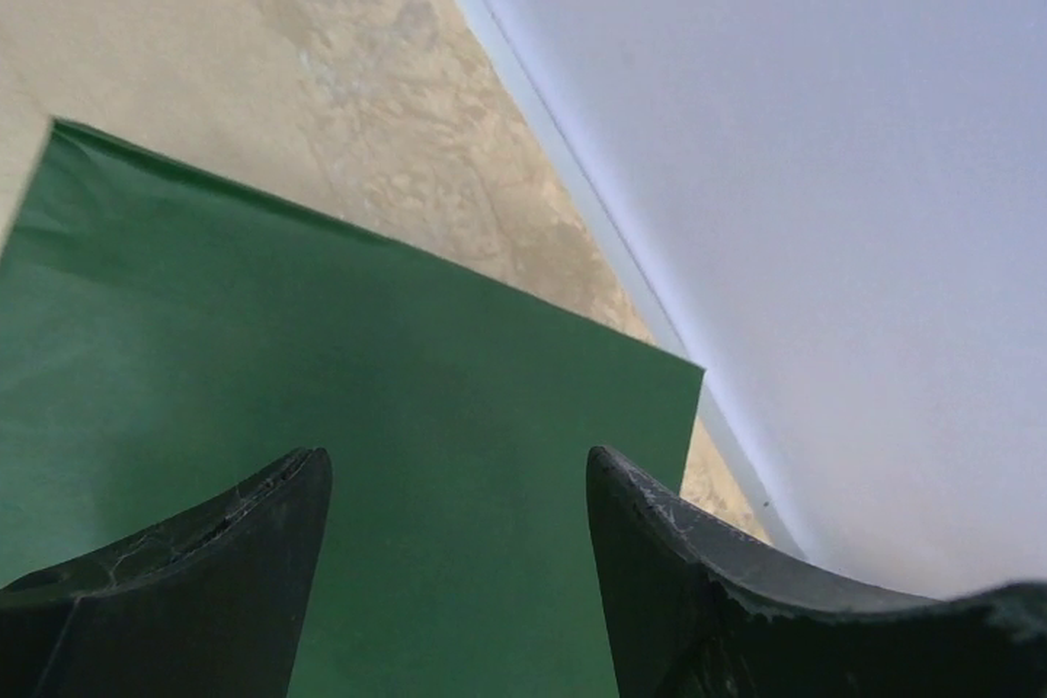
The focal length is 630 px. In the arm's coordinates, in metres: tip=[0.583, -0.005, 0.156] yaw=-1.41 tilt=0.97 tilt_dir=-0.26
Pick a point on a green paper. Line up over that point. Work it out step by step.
Green paper: pixel (210, 330)
Where the gripper would land: (324, 419)
Error right in the picture ≈ -0.039 m
Error up in the picture ≈ 0.034 m
Picture right, in the arm's axes = (cos(yaw), sin(yaw)) = (cos(-1.41), sin(-1.41)) = (0.160, -0.987)
Picture up, in the arm's axes = (-sin(yaw), cos(yaw)) = (0.987, 0.160)
Move = error right * picture right + error up * picture up = -0.039 * (0.160, -0.987) + 0.034 * (0.987, 0.160) = (0.027, 0.044) m
Target = tip + move = (0.583, -0.005) + (0.027, 0.044) = (0.610, 0.039) m
Length of the move = sqrt(0.027^2 + 0.044^2) = 0.052 m
Lined up to begin with (within 0.02 m)? 0.052 >= 0.02, so no
